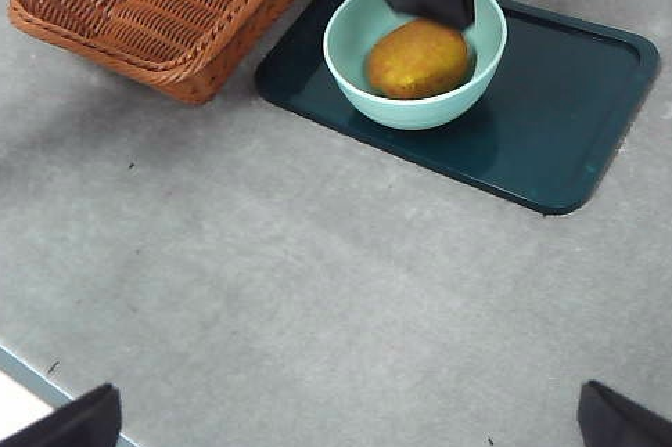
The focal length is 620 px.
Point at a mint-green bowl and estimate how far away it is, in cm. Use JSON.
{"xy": [363, 18], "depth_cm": 44.5}
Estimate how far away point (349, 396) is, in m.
0.36
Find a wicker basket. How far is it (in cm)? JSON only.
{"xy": [151, 8], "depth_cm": 53.5}
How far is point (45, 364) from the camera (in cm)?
40.2
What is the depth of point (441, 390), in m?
0.36
